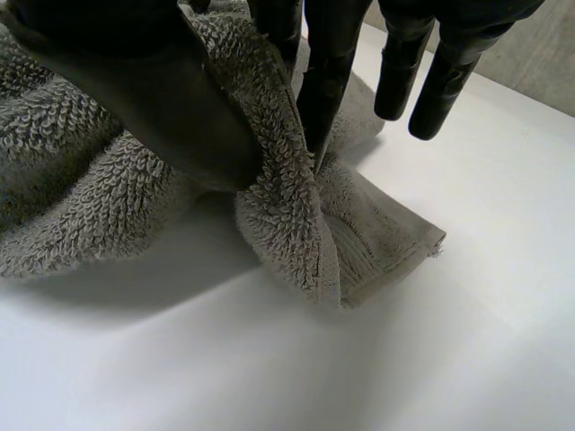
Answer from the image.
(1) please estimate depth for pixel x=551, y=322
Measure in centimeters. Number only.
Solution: 27.2
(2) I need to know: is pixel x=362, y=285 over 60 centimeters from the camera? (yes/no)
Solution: No
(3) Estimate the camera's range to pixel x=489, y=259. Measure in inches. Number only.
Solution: 12.2
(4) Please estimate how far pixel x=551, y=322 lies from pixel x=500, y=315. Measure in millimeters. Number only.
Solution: 40
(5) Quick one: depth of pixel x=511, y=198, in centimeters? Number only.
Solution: 36.6
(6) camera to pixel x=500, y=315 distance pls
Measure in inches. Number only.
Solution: 10.7
